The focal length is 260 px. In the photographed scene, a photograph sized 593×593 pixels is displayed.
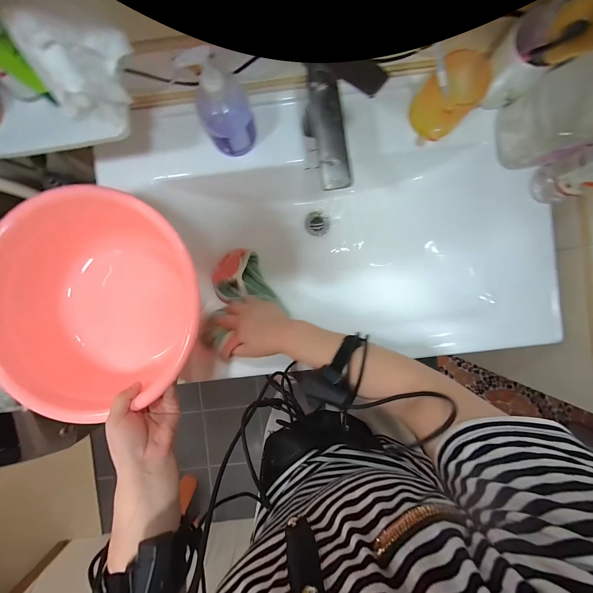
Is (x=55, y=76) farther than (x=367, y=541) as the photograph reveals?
Yes

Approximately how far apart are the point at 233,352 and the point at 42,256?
321 mm

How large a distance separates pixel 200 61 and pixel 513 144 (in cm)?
48.9

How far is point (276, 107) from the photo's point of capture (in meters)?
0.45

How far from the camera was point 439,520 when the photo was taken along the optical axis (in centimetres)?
18.2

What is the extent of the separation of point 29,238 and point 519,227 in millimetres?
810

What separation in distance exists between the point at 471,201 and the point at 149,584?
29.47 inches

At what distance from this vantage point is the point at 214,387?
140.5cm

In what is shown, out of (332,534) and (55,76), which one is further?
(55,76)

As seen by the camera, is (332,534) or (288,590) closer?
(288,590)

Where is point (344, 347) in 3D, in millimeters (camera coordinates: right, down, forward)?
(69, 74, 370)

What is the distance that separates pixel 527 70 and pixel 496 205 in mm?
210

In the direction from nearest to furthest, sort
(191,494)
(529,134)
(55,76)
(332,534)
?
(332,534)
(55,76)
(529,134)
(191,494)

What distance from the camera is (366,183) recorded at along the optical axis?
0.57 m

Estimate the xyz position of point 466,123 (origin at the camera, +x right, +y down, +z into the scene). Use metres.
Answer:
(0.318, -0.325, 0.479)

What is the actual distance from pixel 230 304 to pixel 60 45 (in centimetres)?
36.9

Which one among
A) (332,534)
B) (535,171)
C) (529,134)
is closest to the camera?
(332,534)

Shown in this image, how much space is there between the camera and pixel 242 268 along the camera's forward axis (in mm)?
518

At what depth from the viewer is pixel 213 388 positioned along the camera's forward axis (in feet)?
4.60

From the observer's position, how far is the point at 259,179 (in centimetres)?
52.6

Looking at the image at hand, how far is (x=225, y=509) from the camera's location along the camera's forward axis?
1314mm

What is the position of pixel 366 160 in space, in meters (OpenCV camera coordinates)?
(0.149, -0.291, 0.546)

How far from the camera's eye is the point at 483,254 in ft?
1.75
